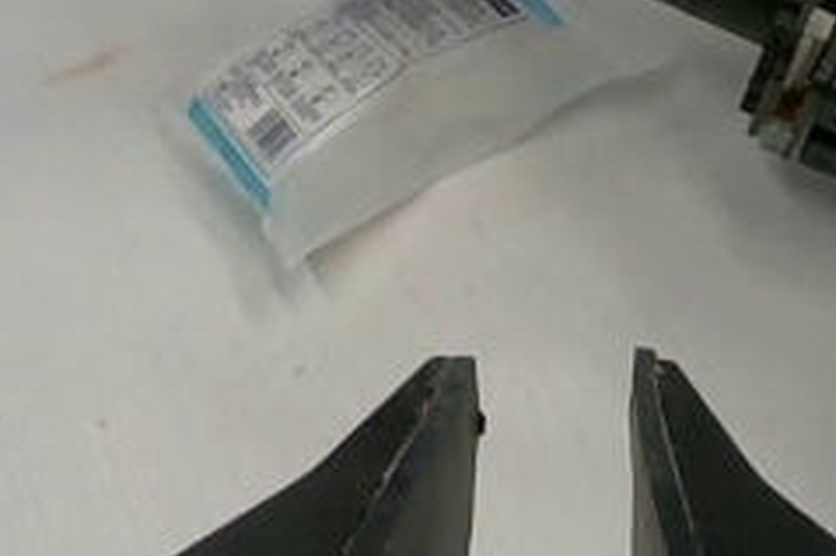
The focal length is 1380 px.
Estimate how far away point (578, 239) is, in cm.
47.8
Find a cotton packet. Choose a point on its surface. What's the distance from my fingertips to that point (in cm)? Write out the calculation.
Where the fingertips would meet: at (551, 394), depth ≈ 14.9 cm
Cotton packet: at (435, 64), depth ≈ 46.9 cm
Ahead = object depth − fingertip depth = 46.9 − 14.9 = 32.0 cm
Right of the fingertips ≈ -5.3 cm
Down from the fingertips ≈ -7.7 cm
Total distance = √(ahead² + right² + down²) = √(32.0² + (-5.3)² + (-7.7)²) = 33.3 cm
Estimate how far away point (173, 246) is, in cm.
48.8
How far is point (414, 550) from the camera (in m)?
0.111
